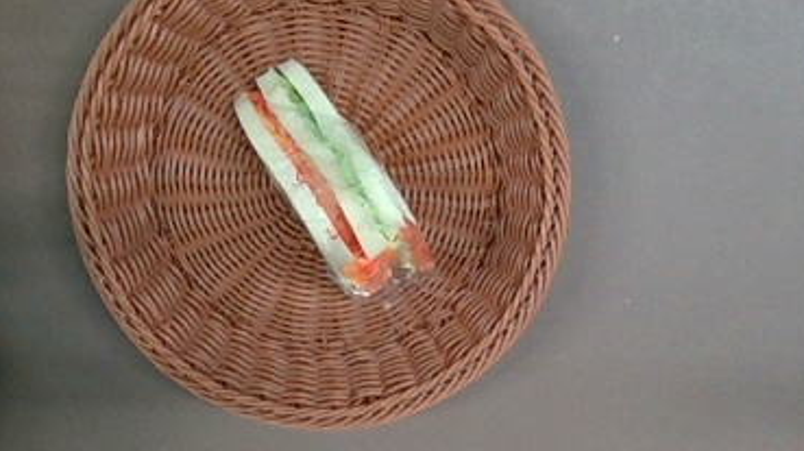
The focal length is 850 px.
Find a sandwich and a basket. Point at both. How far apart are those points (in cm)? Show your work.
Sandwich: pixel (332, 181), depth ≈ 44.8 cm
Basket: pixel (173, 308), depth ≈ 53.8 cm
Difference in the image plane ≈ 12.7 cm
Depth difference = 53.8 - 44.8 = 9.0 cm
Distance = √(difference in the image plane² + depth difference²) = √(12.7² + 9.0²) = 15.6 cm
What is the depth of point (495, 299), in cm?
52.7
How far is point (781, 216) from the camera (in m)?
0.555
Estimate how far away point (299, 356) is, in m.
0.558
